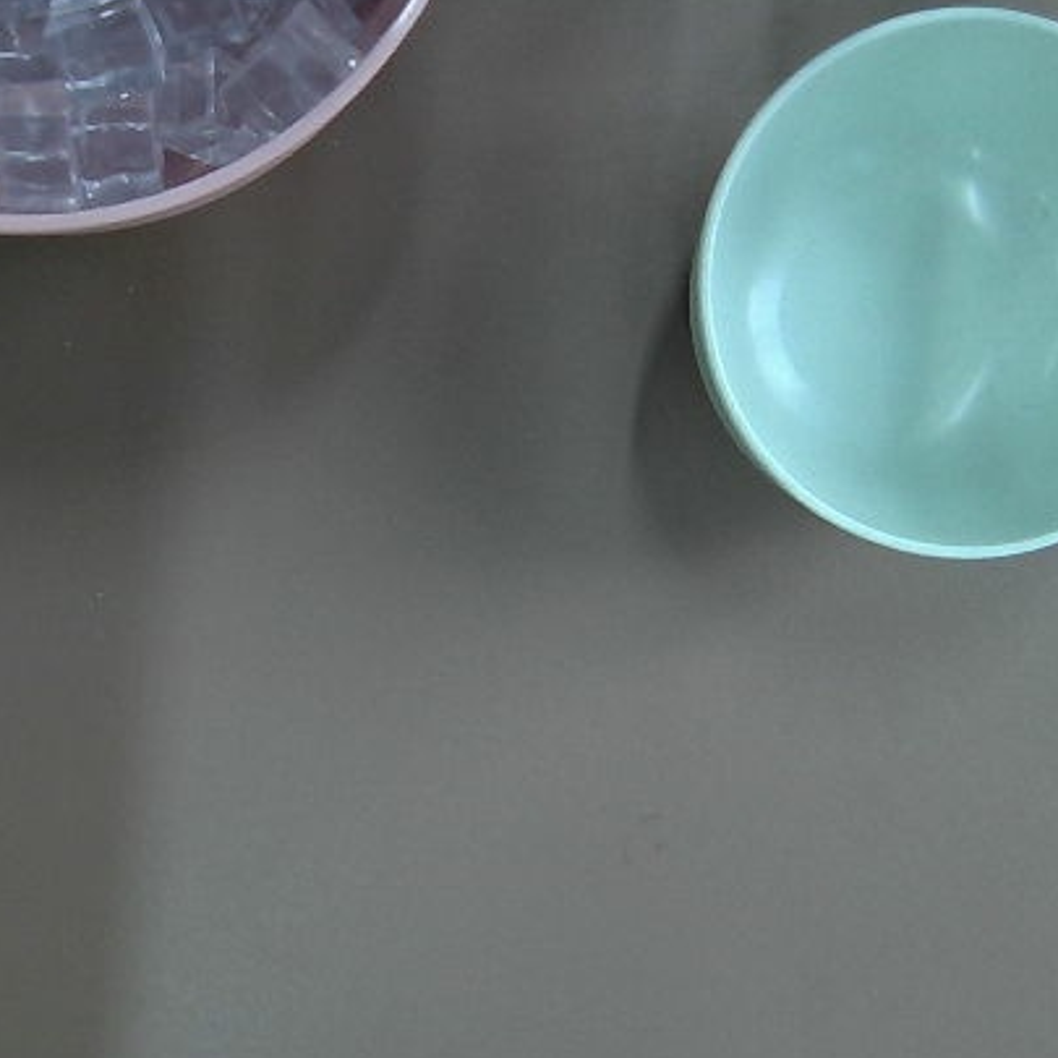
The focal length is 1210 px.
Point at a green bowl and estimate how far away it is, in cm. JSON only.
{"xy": [944, 270], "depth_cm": 34.6}
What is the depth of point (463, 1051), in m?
0.36
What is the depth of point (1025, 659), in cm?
36.0
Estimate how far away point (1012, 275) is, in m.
0.34
